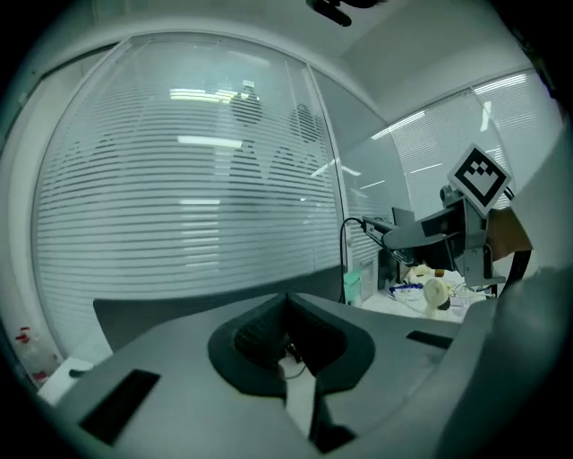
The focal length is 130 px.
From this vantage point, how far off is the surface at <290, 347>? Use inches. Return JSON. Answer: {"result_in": 13.8}
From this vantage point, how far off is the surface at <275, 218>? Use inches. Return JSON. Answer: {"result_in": 18.3}
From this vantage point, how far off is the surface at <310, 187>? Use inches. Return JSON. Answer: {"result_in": 21.7}
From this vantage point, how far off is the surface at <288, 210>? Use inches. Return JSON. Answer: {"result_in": 19.4}
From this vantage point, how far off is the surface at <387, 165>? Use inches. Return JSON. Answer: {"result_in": 40.3}
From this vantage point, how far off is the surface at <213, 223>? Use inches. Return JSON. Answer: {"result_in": 14.6}
